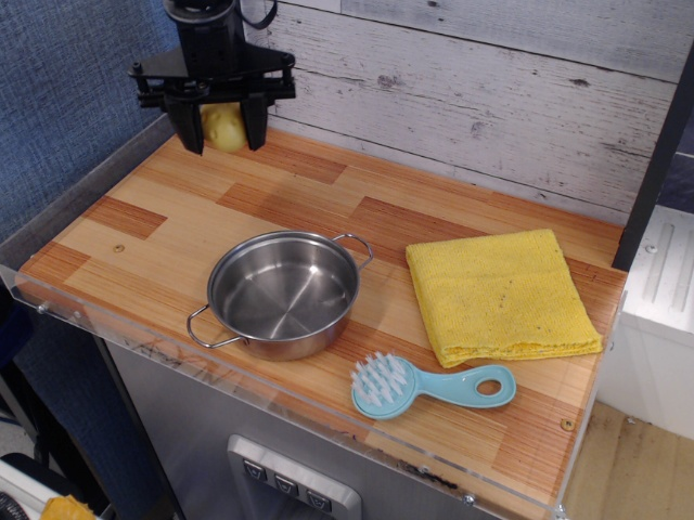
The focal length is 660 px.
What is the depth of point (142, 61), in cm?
40.9
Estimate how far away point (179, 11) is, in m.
0.365
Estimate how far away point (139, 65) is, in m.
0.406
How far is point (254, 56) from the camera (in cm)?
41.2
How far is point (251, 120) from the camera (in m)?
0.431
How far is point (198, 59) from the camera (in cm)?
39.0
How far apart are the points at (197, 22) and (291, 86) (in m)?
0.081
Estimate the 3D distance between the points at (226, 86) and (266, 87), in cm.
2.7
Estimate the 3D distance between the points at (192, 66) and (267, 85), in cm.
4.9
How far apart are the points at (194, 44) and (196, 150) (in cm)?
8.6
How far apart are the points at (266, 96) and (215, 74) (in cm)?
3.5
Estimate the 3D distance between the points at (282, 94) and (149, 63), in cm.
8.4
